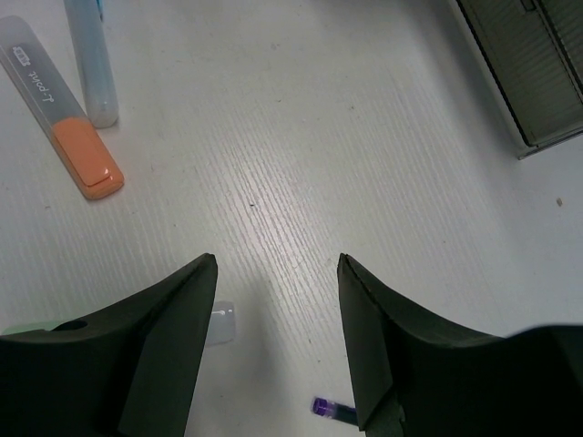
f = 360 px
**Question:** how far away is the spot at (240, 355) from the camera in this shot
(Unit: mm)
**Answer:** Estimated at 213 mm.

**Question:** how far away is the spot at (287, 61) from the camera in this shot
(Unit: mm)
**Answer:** Estimated at 252 mm.

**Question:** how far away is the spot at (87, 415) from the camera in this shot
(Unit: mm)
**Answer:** Estimated at 61 mm.

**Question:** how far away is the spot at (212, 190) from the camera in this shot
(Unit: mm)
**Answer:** Estimated at 226 mm.

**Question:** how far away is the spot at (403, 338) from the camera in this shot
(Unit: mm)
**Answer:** Estimated at 68 mm.

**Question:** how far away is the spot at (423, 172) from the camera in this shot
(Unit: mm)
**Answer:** Estimated at 261 mm.

